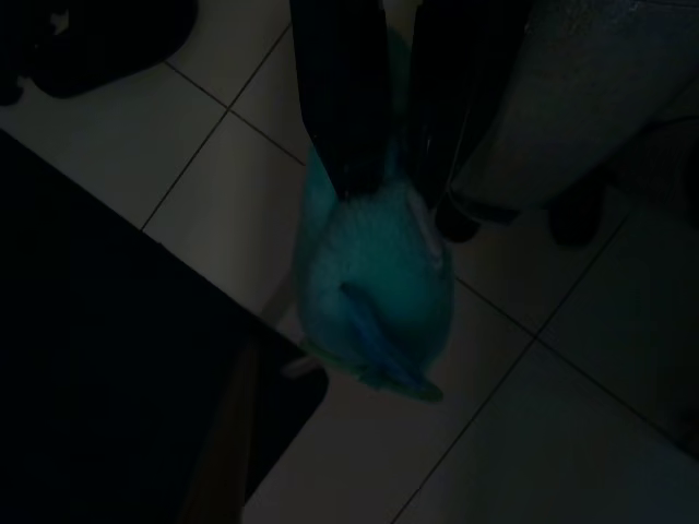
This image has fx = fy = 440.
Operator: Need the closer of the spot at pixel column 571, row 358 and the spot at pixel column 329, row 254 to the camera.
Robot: That would be the spot at pixel column 329, row 254.
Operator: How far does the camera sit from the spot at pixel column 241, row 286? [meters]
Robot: Roughly 0.670 m from the viewpoint.
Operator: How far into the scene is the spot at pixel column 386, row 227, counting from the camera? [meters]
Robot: About 0.081 m from the camera.
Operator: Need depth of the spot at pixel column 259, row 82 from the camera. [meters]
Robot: That's 0.708 m.
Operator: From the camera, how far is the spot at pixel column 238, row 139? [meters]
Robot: I'd say 0.702 m.
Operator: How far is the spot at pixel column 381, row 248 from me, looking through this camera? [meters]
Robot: Around 0.080 m.
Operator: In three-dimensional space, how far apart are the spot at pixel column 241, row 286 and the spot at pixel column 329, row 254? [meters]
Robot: Around 0.609 m, point to point.
